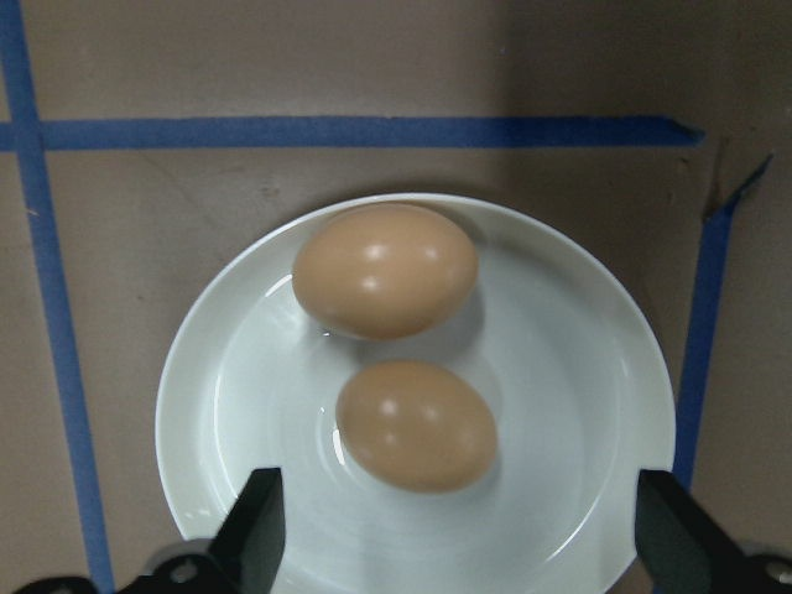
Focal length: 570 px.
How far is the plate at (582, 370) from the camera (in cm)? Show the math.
Real size ≈ 17.6 cm
Opposite edges: (159, 393), (672, 393)
Size in the image = 672 − 159 = 513 px
Depth = focal length × real size / size in the image = 570 × 17.6 / 513 = 19.6 cm
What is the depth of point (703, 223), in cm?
19.9
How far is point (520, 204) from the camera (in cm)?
19.9
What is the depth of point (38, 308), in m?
0.21
